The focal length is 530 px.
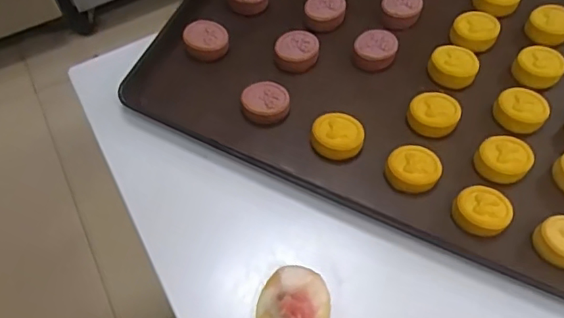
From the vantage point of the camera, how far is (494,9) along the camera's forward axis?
0.633 meters

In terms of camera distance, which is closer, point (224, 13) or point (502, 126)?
point (502, 126)

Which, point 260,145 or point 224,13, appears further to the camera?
point 224,13

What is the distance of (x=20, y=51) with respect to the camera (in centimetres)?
153.6

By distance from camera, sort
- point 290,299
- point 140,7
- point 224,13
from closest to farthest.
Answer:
point 290,299 → point 224,13 → point 140,7

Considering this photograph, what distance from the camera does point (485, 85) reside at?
1.952 ft

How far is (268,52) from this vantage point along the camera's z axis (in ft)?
2.044

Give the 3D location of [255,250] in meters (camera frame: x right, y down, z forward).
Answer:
(-0.026, 0.088, 0.512)

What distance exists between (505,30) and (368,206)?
0.285 meters

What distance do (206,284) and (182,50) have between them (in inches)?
10.64

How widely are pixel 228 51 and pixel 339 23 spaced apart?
0.442 ft

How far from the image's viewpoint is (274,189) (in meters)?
0.543

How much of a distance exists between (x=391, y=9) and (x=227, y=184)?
0.947 ft

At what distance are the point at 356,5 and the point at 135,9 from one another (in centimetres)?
114.1

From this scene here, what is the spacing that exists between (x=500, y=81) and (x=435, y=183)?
164mm

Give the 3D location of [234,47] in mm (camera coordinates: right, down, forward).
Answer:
(-56, -130, 620)

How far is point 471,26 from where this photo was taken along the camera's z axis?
61.2cm

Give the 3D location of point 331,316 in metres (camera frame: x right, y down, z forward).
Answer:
(0.044, 0.142, 0.477)

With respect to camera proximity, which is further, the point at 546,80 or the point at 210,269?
the point at 546,80

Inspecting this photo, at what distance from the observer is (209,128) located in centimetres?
57.2

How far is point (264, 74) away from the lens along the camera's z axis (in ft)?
2.014

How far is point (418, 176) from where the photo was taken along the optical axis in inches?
20.44

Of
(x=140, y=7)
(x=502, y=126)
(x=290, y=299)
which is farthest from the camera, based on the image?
(x=140, y=7)
